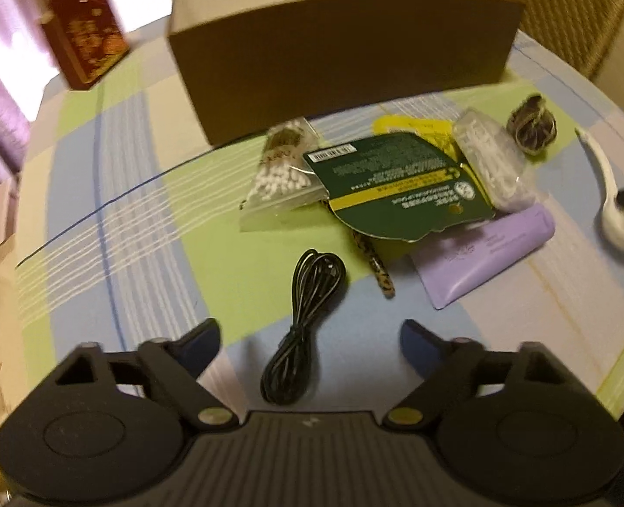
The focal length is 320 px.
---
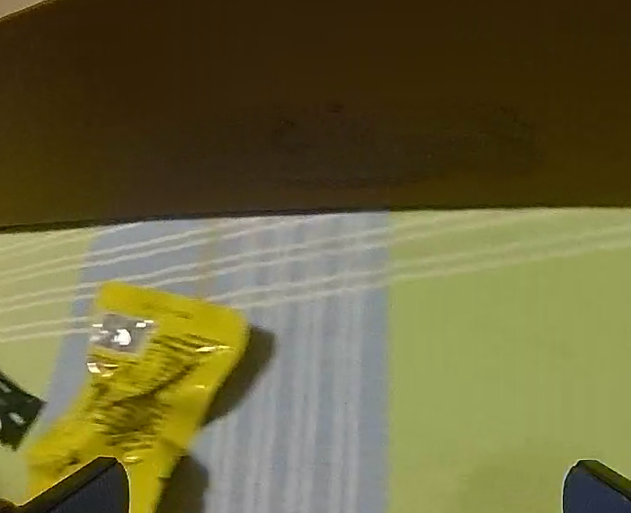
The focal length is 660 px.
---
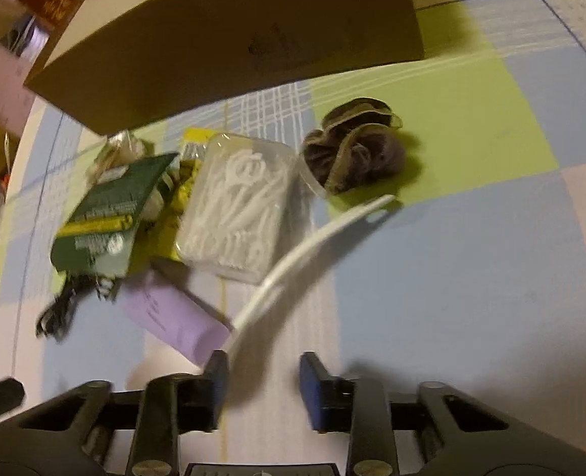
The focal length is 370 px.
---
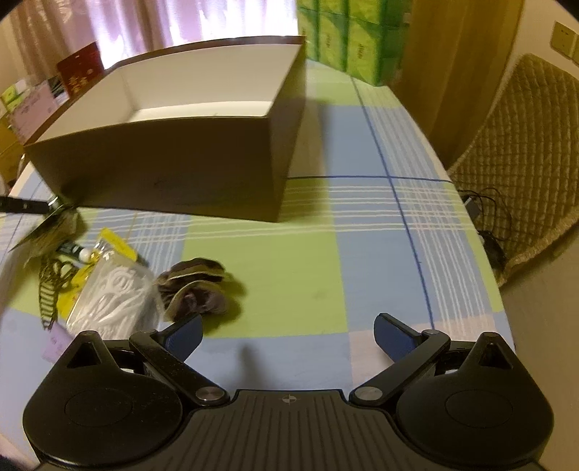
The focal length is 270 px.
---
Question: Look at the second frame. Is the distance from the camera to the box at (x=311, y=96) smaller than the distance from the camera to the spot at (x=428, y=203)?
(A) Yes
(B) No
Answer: A

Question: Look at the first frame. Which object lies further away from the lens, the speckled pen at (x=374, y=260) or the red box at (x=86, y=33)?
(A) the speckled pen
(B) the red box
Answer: B

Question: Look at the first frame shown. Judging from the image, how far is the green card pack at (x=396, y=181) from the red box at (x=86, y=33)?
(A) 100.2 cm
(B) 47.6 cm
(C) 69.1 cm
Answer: B

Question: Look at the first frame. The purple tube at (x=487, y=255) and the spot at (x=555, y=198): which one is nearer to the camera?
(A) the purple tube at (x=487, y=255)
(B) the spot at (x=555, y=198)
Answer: A

